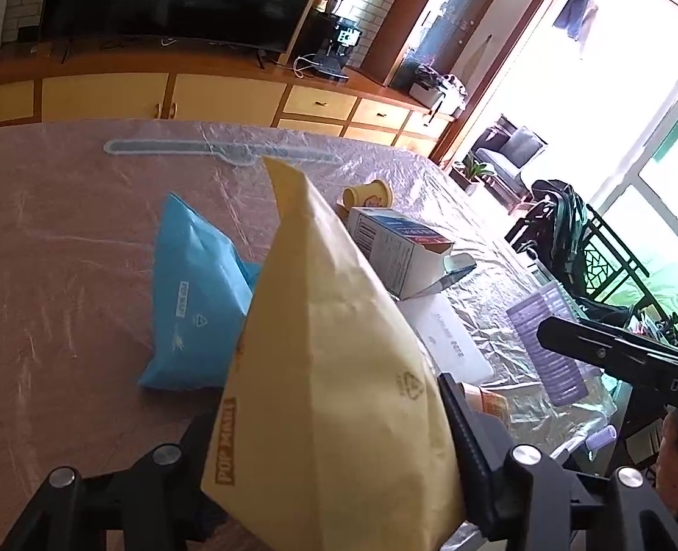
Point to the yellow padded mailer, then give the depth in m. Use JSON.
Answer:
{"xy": [348, 384], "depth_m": 0.071}

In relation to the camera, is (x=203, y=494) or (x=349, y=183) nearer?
(x=203, y=494)

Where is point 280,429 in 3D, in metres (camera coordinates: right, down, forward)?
(-0.011, 0.029, 0.066)

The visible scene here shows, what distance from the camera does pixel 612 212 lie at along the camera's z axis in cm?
181.6

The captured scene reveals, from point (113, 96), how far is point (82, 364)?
149.9 cm

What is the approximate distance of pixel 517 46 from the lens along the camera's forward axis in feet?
6.625

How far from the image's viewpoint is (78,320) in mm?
180

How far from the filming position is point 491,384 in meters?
0.285

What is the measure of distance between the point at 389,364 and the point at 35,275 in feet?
0.761

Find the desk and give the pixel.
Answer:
(13,323)

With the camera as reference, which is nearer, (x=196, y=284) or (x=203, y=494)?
(x=203, y=494)

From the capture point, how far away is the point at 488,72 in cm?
220.6

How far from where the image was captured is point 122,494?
5.7 centimetres

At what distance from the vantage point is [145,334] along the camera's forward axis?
195 mm

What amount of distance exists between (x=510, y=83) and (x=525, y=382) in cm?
283.9

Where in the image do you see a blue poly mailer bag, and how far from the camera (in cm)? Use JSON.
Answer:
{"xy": [196, 298], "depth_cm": 15.8}

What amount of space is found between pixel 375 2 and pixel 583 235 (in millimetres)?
1975

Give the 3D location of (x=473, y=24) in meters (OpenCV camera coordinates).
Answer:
(0.967, -1.854, 2.154)

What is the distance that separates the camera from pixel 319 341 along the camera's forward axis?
2.88 inches

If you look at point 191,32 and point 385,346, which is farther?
point 191,32
